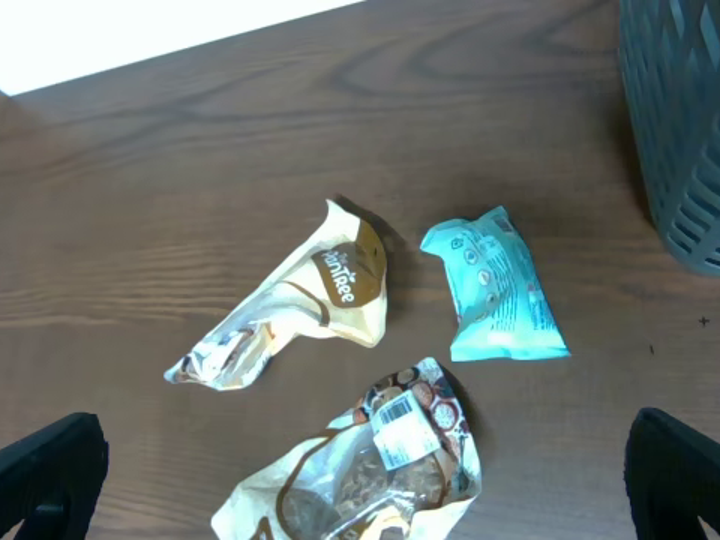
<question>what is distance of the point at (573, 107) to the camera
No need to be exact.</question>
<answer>about 16 in</answer>
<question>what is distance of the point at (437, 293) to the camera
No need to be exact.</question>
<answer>about 16 in</answer>
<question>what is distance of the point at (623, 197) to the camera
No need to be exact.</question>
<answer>about 15 in</answer>
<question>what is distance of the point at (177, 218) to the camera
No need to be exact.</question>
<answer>about 20 in</answer>
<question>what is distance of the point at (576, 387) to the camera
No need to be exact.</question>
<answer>about 14 in</answer>
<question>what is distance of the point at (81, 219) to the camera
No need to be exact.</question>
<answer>about 22 in</answer>
